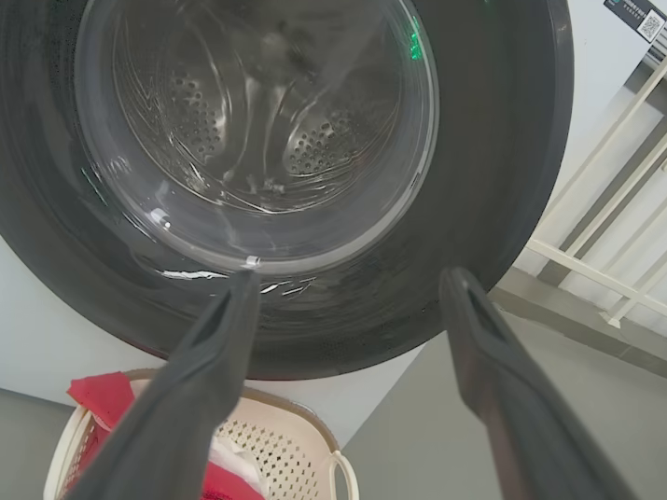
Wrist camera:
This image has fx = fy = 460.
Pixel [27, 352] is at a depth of 53.0 cm.
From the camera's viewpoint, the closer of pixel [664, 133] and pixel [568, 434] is pixel [568, 434].
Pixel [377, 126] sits 43.1 cm from the camera.
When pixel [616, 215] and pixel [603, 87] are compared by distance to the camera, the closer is pixel [603, 87].
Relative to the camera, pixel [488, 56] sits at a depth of 36.0 cm.
